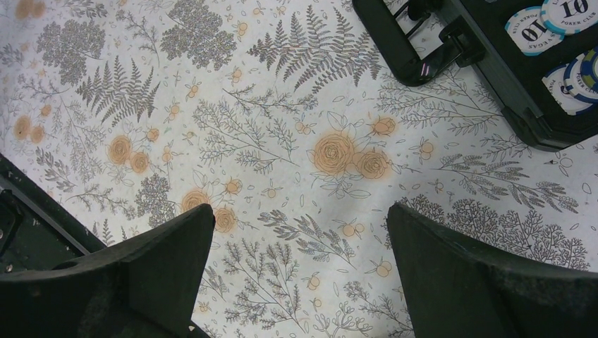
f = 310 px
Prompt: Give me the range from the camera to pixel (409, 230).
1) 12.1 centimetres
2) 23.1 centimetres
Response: 1)

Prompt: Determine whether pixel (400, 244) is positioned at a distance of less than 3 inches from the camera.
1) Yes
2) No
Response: 2)

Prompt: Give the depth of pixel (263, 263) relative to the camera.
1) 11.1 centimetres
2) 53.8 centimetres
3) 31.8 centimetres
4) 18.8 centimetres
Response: 3)

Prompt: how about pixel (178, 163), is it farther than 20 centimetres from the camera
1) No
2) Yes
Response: 2)

